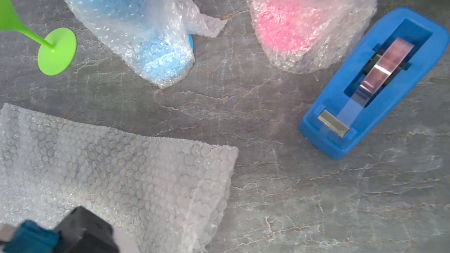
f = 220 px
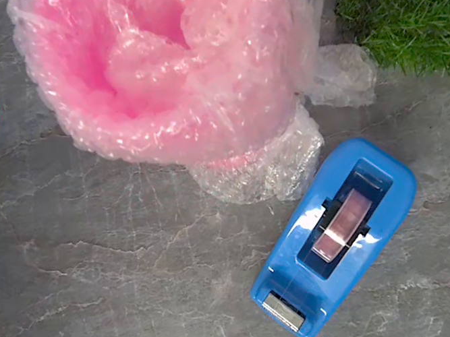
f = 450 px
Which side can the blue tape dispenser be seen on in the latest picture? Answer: right
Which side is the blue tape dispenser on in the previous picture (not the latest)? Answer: right
